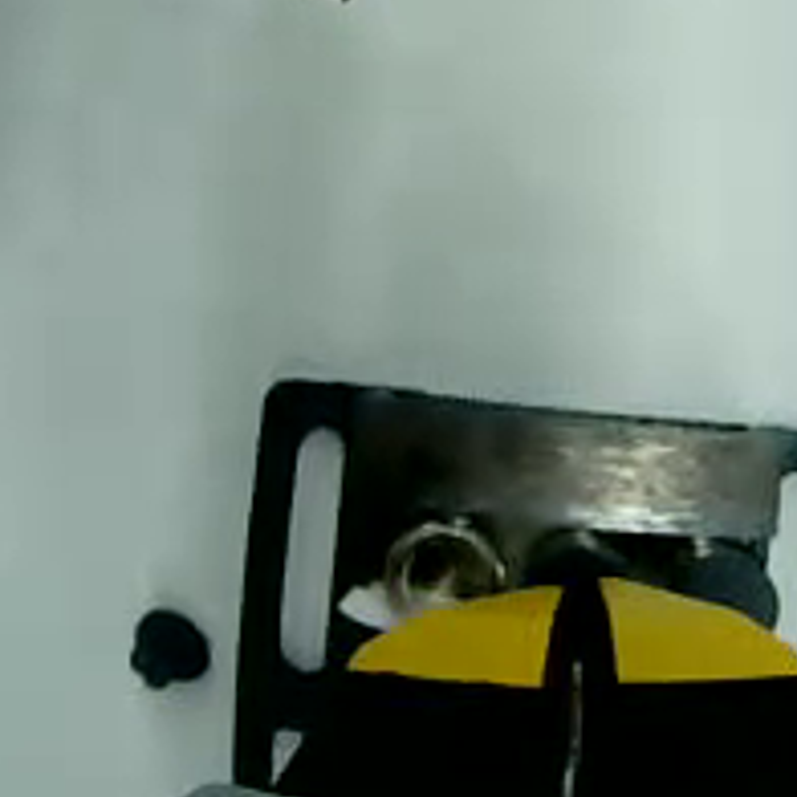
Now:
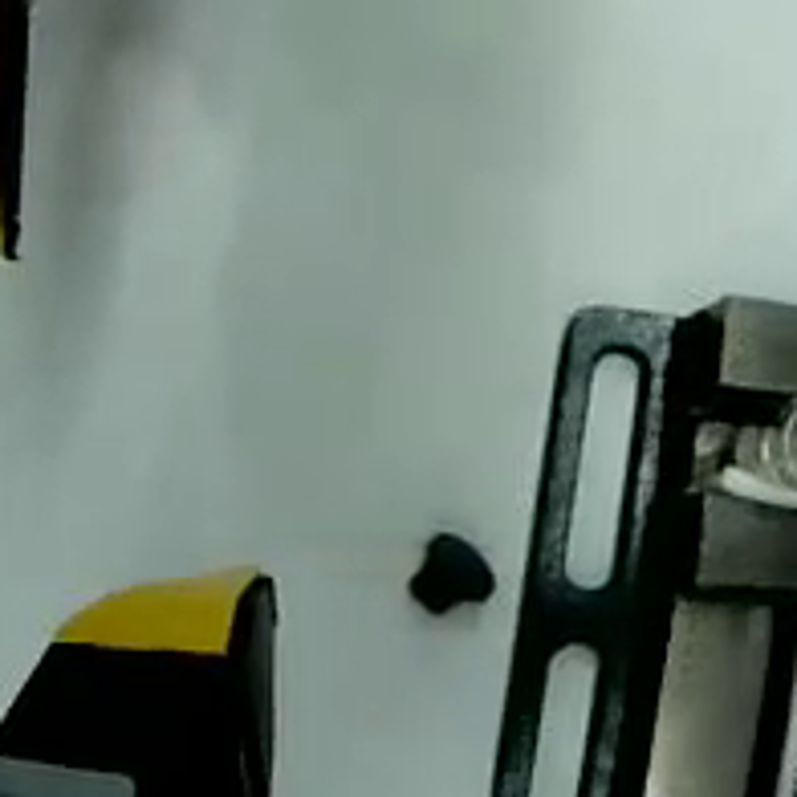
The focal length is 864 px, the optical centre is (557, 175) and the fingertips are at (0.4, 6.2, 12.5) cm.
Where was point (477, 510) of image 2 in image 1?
[197, 587]
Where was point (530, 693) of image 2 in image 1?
[256, 773]
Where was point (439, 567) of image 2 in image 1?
[154, 645]
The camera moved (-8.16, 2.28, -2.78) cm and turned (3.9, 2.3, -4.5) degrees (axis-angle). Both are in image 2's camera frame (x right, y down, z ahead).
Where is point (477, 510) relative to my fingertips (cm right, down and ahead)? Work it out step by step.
Match in image 1: (197, 587)
Lens distortion: too large to triangulate
Depth by eye ≈ 19.4 cm
Right of the camera ≈ -1.9 cm
Down from the camera ≈ 7.9 cm
From the fingertips = (right, down, depth) - fingertips = (-1.9, 7.9, 19.4) - (0.4, 6.2, 12.5) = (-2.3, 1.7, 6.9) cm
If I closed now, would that point be between the fingertips? no
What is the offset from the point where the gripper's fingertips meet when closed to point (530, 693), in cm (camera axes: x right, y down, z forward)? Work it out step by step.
Match in image 1: (256, 773)
Lens distortion: too large to triangulate
Depth by eye ≈ 17.4 cm
Right of the camera ≈ -0.6 cm
Down from the camera ≈ 11.9 cm
From the fingertips = (right, down, depth) - fingertips = (-0.6, 11.9, 17.4) - (0.4, 6.2, 12.5) = (-1.0, 5.7, 4.9) cm
If I closed now, would that point be between the fingertips? no
